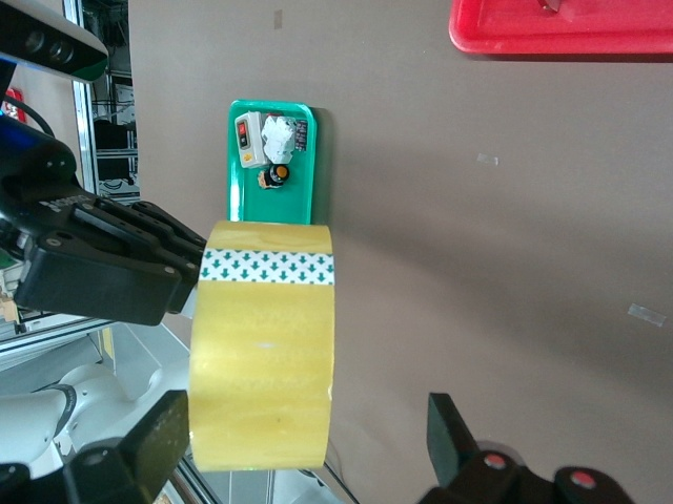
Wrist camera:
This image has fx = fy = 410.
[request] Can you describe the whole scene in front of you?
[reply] A large roll of yellow tape with a white and green patterned band is held up close by a black gripper, above a plain greyish-brown surface. Beyond it sits a green tray holding a few small items, including a white device and a crumpled white piece, and part of a red tray shows at the top right. Metal framing and white robot-like parts are visible on the left.
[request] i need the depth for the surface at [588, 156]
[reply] 44.1 cm
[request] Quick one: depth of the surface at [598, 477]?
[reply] 9.5 cm
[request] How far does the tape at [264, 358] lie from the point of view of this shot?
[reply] 15.3 cm
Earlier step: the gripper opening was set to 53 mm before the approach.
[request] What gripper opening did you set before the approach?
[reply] 53 mm
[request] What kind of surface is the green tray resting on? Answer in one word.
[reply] Table
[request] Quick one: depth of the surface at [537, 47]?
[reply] 44.5 cm
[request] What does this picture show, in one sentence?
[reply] It shows a yellow tape roll close to the camera beside a black gripper, with a green tray of small objects and part of a red tray on the surface beyond.
